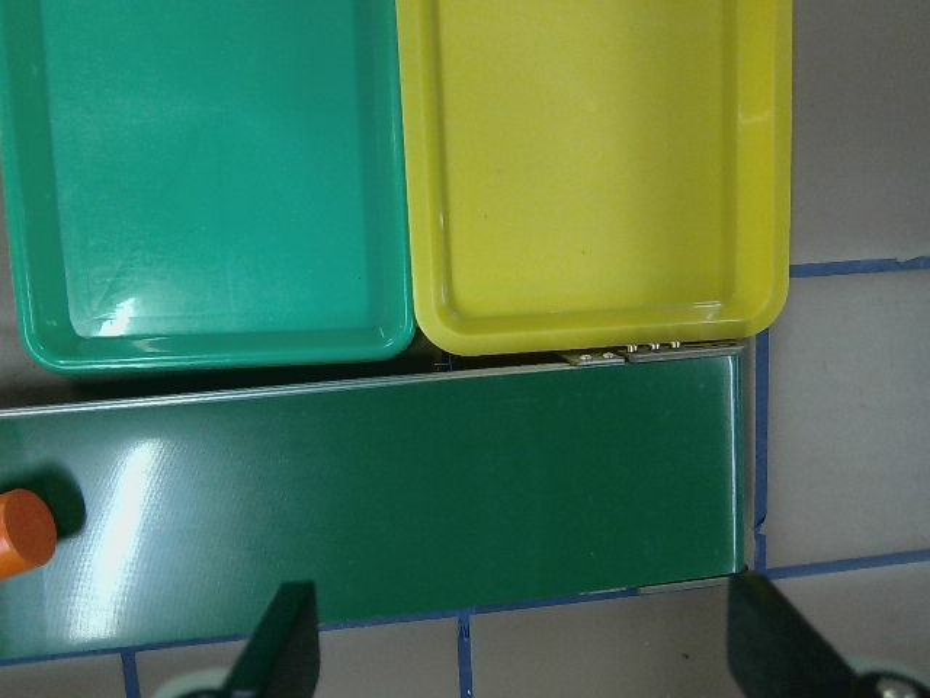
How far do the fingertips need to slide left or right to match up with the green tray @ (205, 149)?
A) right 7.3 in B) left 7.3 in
B
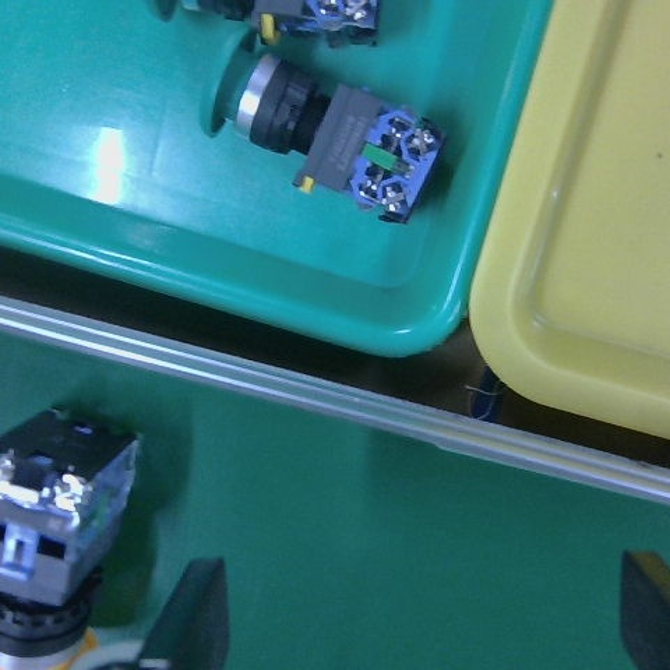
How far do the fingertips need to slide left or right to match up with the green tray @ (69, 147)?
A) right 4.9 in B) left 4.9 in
B
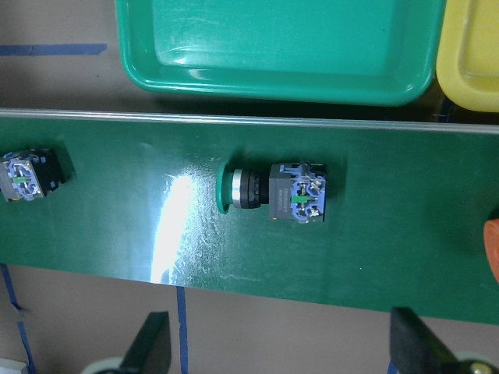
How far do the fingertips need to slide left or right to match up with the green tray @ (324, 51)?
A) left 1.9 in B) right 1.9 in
B
